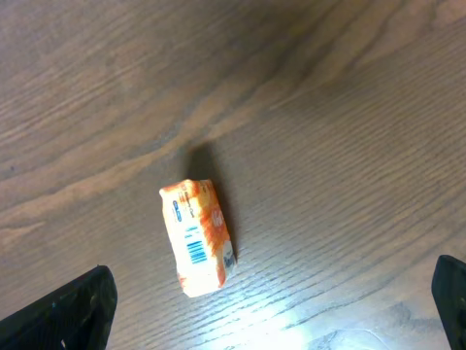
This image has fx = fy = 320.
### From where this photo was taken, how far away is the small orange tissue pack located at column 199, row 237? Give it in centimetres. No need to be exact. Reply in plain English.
The camera sees the small orange tissue pack located at column 199, row 237 at a depth of 21cm.

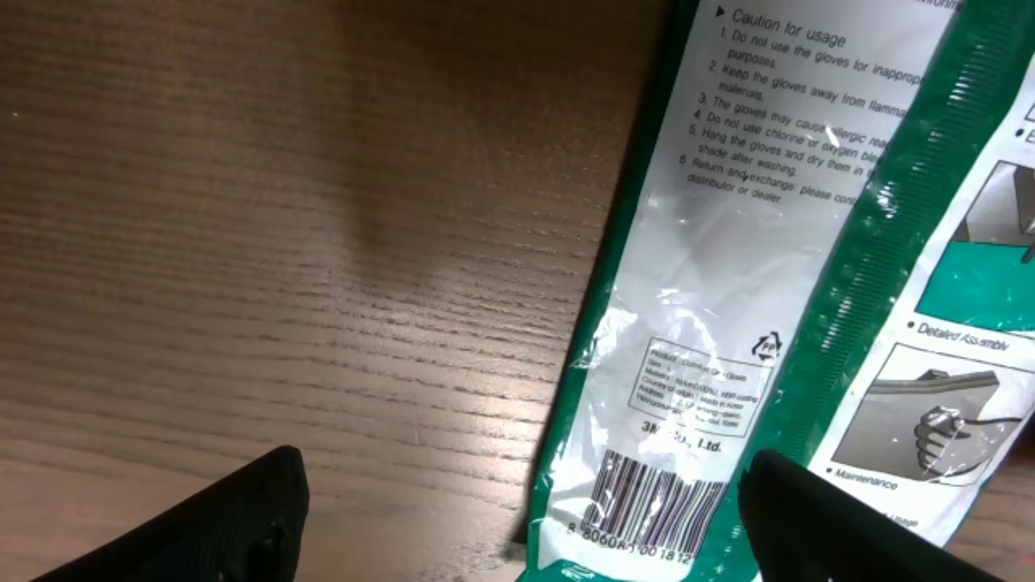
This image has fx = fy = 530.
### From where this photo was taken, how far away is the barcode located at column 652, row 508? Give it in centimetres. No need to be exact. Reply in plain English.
The camera sees the barcode located at column 652, row 508 at a depth of 15cm.

